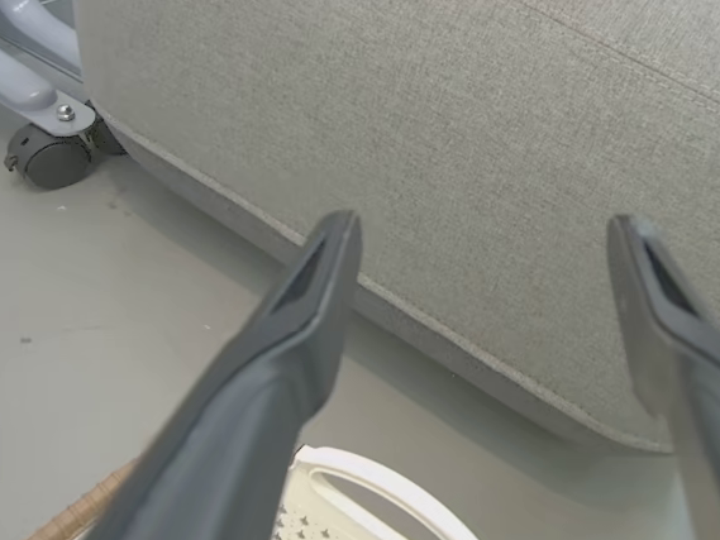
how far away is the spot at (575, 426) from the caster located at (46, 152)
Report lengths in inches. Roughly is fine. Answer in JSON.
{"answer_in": 19}
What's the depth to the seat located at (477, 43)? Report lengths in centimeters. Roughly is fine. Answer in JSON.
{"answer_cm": 30}
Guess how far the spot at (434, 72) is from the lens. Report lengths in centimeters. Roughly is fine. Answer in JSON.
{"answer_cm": 31}
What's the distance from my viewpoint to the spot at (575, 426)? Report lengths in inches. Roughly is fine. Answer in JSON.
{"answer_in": 16}
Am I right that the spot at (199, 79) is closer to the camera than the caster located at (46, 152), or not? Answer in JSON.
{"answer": true}
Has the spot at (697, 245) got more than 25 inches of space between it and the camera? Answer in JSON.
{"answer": false}
